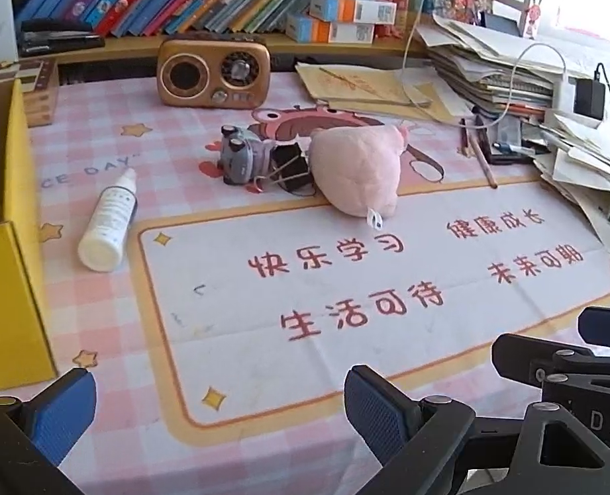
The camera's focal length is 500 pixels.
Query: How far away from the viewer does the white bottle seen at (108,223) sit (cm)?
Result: Approximately 33.4 cm.
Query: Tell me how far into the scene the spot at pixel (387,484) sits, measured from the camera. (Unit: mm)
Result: Roughly 68 mm from the viewpoint.
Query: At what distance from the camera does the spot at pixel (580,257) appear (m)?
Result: Looks like 0.453 m.
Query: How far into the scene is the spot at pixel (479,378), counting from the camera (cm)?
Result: 31.7 cm, roughly.
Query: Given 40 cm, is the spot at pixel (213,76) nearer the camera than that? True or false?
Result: false
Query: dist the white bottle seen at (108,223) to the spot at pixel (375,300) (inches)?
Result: My estimate is 7.9 in.
